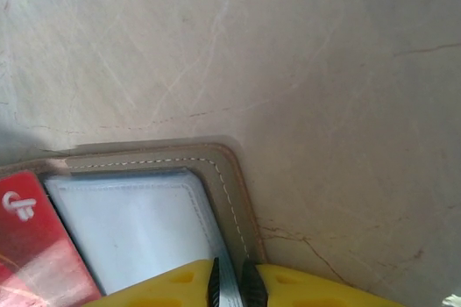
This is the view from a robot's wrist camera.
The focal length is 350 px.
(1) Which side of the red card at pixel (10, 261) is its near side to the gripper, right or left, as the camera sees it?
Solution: right
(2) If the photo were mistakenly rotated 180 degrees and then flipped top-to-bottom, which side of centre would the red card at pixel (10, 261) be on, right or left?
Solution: right
